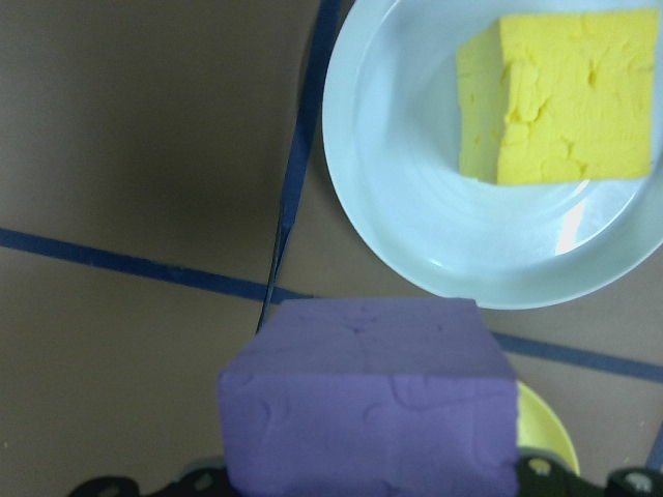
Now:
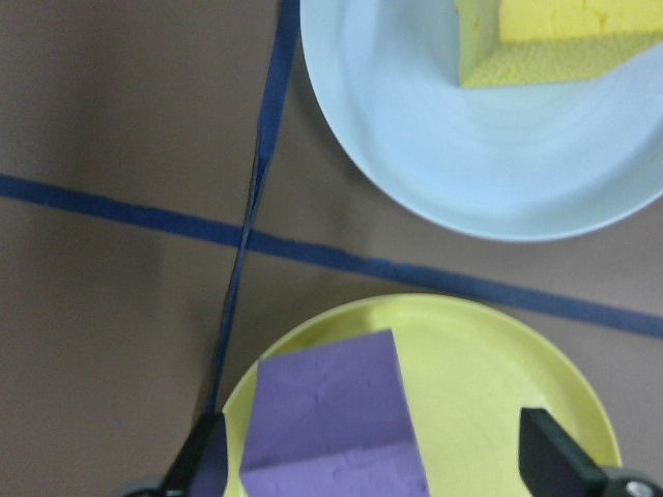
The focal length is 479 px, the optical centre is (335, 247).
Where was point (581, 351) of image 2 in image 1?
[551, 384]
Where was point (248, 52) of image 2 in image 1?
[270, 134]
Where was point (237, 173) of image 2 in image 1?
[262, 240]
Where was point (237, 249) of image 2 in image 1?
[263, 302]
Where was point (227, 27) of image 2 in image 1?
[251, 111]
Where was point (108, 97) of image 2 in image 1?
[143, 173]
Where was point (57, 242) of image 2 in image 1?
[104, 297]
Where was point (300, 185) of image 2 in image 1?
[318, 250]
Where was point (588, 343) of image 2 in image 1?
[557, 378]
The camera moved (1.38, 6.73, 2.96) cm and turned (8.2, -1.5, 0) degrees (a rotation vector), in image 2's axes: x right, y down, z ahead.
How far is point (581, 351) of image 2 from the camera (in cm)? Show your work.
In image 1: (551, 384)
Lens distortion: small
Corrected for the turn = (551, 384) rotated by (-8.2, 1.5, 0) degrees = (579, 464)
Disparity in y = 464 - 351 = 113 px
Pixels from centre = 464 - 247 = 217 px
Depth = (focal length * move down - pixels from centre * move ahead) / disparity = (479 * 6.73 - 217 * 2.96) / 113 = (3223.67 - 642.32) / 113 = 2581.35 / 113 = 22.8 cm
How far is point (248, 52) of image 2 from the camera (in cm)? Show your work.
In image 1: (270, 134)
Lens distortion: small
Corrected for the turn = (270, 134) rotated by (-8.2, 1.5, 0) degrees = (284, 205)
Disparity in y = 205 - 52 = 153 px
Pixels from centre = 205 - 247 = -42 px
Depth = (focal length * move down - pixels from centre * move ahead) / disparity = (479 * 6.73 - (-42) * 2.96) / 153 = (3223.67 - (-124.32)) / 153 = 3347.99 / 153 = 21.9 cm
